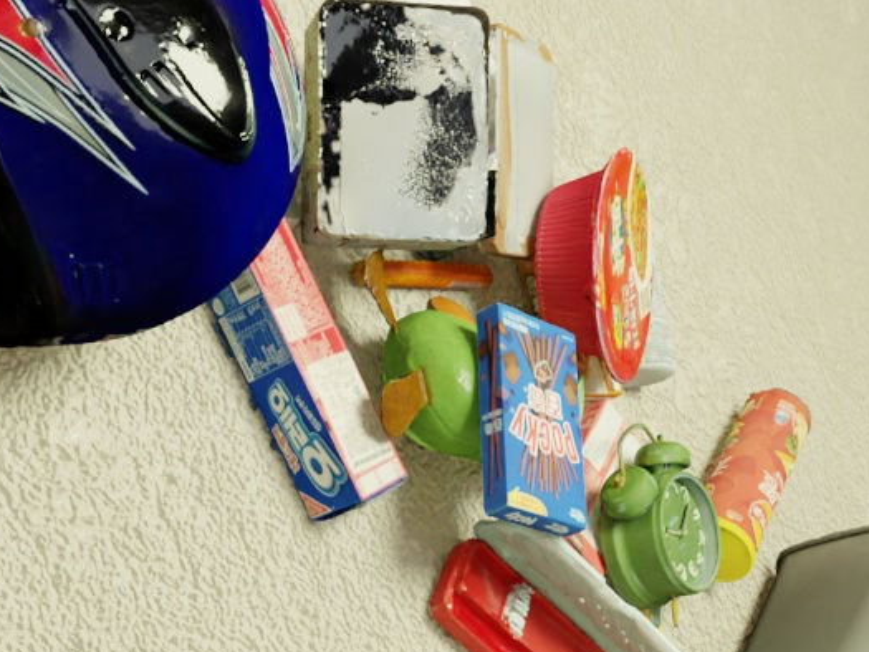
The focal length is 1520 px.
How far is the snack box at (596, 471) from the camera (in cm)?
127.9
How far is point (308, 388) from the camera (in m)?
1.028
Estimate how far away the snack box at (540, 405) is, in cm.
109.3
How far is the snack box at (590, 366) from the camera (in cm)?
132.7
